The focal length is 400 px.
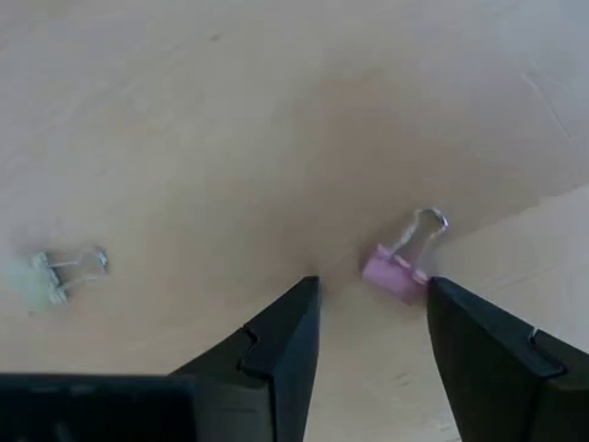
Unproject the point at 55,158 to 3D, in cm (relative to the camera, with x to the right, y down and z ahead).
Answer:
(-6.3, -1.6, 11.0)

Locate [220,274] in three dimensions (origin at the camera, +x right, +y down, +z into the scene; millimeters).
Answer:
(-21, 15, 113)

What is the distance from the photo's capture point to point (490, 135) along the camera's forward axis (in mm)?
99

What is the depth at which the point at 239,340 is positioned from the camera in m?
0.070

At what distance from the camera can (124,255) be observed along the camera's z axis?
11.4 cm

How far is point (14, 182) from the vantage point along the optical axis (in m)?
0.112

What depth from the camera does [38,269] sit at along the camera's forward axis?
11.7cm

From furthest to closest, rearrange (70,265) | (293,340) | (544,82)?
1. (70,265)
2. (544,82)
3. (293,340)

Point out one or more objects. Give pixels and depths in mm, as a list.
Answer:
- small pink binder clip (396, 260): 108 mm
- pale green clip (52, 275): 117 mm

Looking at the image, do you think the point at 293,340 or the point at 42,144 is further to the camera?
the point at 42,144

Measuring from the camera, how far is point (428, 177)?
0.102 m

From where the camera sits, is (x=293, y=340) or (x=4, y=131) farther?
(x=4, y=131)

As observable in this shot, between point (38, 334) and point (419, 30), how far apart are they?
135 mm

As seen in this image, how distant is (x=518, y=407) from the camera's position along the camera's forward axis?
54 mm

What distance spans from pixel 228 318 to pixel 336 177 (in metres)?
0.051

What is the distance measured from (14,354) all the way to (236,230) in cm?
7.9

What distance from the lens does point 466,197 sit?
102 millimetres
